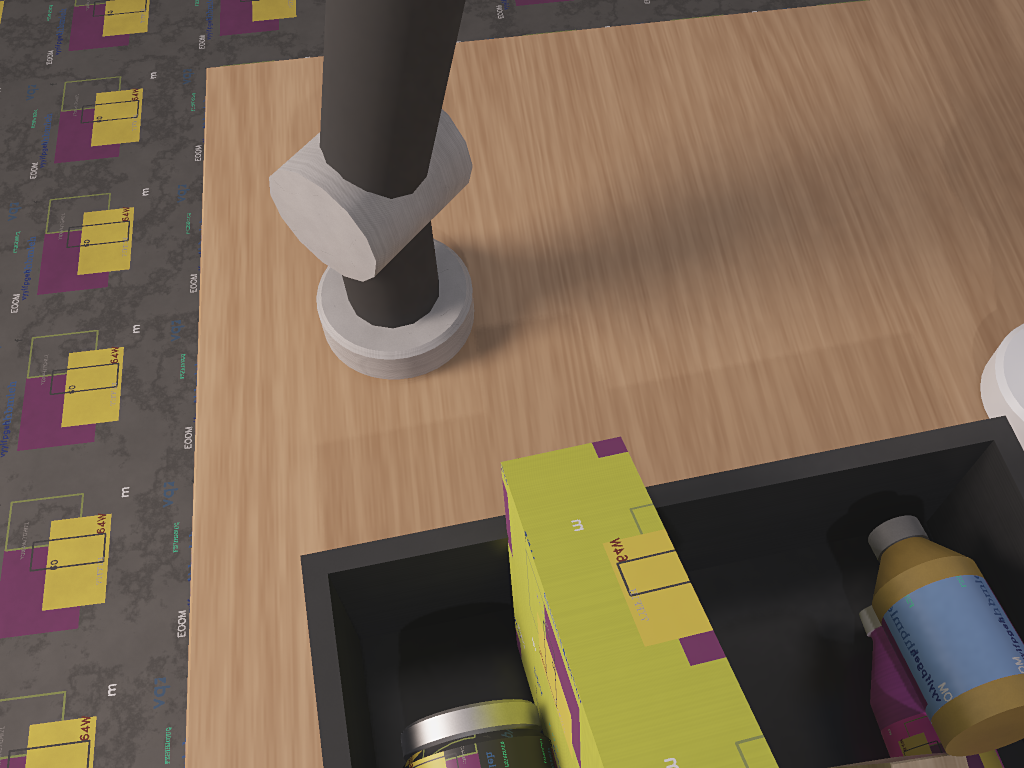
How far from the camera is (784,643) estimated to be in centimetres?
64.4

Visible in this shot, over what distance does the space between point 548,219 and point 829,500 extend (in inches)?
12.95

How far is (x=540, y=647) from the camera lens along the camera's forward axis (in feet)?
1.693

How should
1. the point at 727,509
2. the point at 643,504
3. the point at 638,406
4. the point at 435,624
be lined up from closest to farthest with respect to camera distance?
the point at 643,504
the point at 727,509
the point at 435,624
the point at 638,406

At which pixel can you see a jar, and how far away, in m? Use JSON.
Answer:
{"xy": [479, 738], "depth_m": 0.515}

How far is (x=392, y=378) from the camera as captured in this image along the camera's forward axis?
744 mm

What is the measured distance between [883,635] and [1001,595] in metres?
0.071

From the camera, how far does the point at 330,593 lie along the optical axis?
1.790ft

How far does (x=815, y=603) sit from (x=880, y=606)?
0.329 feet

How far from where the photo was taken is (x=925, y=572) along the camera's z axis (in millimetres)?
543

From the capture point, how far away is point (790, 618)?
652mm

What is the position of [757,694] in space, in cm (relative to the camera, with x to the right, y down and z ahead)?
(14.8, 18.7, 62.9)

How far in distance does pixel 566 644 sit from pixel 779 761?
9.51 inches

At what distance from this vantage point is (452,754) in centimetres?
51.1

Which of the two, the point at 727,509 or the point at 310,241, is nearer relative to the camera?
the point at 727,509

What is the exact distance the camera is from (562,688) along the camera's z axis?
46.7 centimetres

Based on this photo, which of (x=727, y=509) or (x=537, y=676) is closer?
(x=537, y=676)

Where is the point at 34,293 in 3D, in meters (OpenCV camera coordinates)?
(-0.868, -0.164, 1.898)
